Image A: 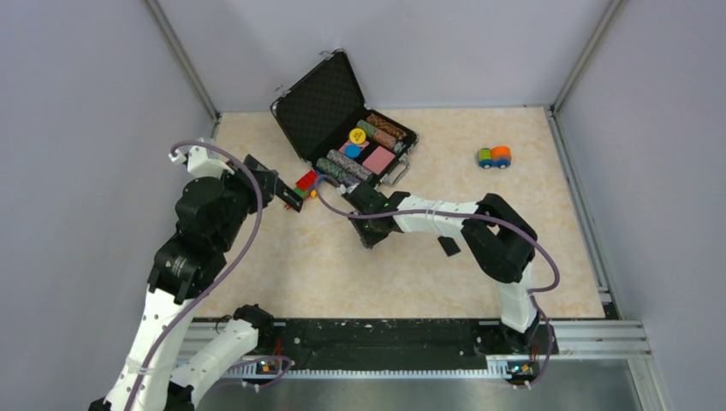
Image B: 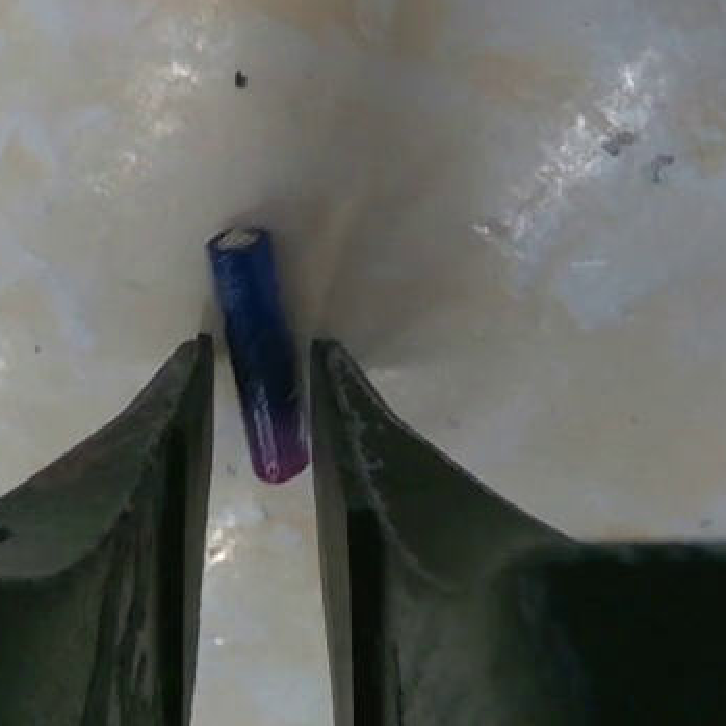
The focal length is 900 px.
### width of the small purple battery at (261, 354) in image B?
Around 0.011 meters

